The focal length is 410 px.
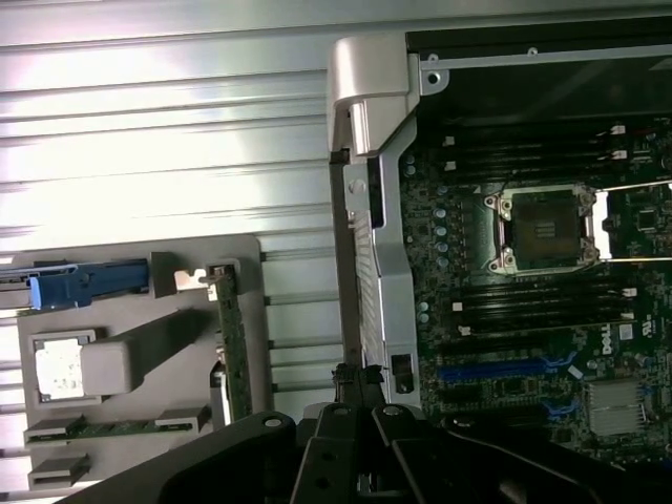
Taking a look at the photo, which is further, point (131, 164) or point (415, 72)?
point (131, 164)

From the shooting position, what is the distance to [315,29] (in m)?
0.36

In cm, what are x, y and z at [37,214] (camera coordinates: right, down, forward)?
(-26.8, -3.8, 36.9)

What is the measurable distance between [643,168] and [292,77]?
12.42 inches

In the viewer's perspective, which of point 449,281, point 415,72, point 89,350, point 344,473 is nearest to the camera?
point 344,473

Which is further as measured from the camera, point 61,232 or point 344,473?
point 61,232

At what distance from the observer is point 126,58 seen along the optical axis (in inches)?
14.31

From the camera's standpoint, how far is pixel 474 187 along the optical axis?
1.154ft

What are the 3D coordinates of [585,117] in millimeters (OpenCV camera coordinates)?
(210, -118, 344)

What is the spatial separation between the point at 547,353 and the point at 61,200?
45.1 centimetres

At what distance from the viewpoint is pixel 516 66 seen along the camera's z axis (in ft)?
0.68

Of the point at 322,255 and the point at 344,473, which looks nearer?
the point at 344,473

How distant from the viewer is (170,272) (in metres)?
0.35

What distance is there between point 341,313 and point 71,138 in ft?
0.94

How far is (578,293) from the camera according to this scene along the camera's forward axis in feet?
1.16

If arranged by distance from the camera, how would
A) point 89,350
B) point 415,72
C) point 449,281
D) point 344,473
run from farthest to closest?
point 449,281
point 89,350
point 415,72
point 344,473

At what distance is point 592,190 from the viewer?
349 mm

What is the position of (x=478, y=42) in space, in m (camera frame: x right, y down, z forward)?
(0.070, -0.105, 0.201)

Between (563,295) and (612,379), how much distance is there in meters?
0.09

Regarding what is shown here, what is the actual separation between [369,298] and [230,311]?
4.44 inches

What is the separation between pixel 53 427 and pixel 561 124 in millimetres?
497

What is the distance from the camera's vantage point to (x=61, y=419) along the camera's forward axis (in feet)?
1.17

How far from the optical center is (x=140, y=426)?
0.35m
